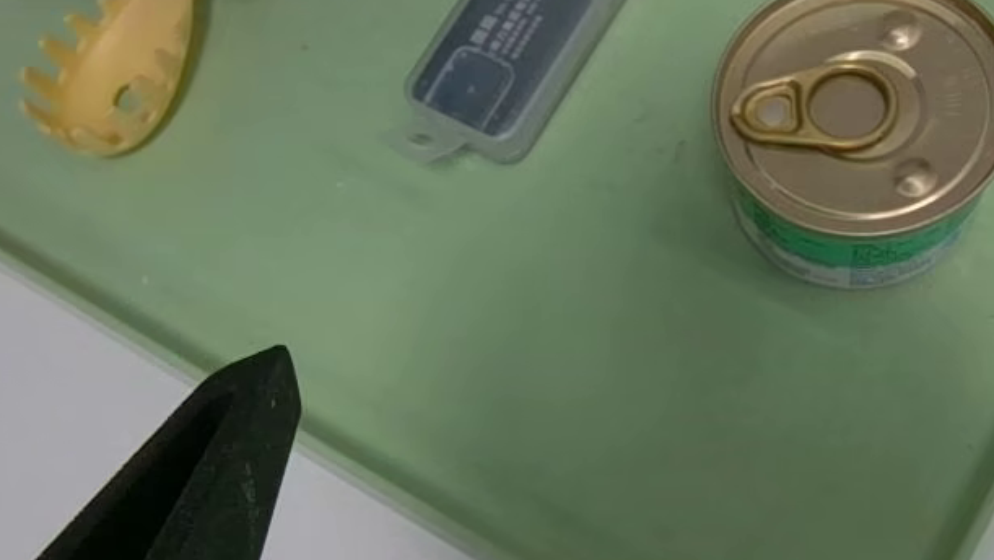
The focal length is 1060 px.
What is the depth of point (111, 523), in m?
0.086
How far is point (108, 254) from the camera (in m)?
0.296
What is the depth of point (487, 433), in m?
0.264
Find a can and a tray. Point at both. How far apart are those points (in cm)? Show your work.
Can: pixel (867, 87), depth ≈ 23.4 cm
Tray: pixel (708, 440), depth ≈ 25.4 cm
Offset in the image plane ≈ 8.6 cm
Depth offset = 25.4 - 23.4 = 2.0 cm
Straight-line distance = √(offset in the image plane² + depth offset²) = √(8.6² + 2.0²) = 8.8 cm
